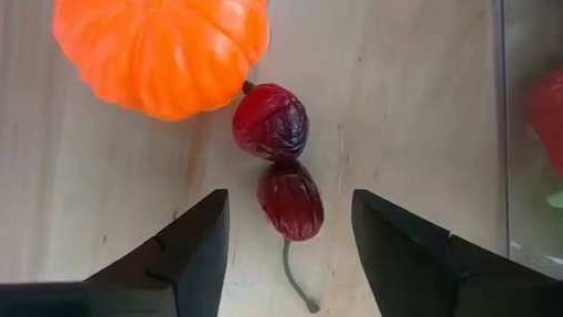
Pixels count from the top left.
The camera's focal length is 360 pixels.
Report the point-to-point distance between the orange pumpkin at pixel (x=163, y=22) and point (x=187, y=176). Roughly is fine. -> 52 millimetres
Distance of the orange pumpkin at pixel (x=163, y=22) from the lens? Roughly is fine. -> 73 millimetres
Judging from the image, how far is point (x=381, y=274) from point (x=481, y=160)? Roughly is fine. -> 66 millimetres
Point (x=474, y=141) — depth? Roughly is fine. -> 128 millimetres
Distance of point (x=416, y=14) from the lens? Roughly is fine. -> 118 millimetres
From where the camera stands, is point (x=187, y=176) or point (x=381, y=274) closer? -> point (x=381, y=274)
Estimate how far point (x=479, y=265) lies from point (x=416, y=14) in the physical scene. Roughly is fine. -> 85 millimetres
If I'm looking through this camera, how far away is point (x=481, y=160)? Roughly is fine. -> 129 millimetres
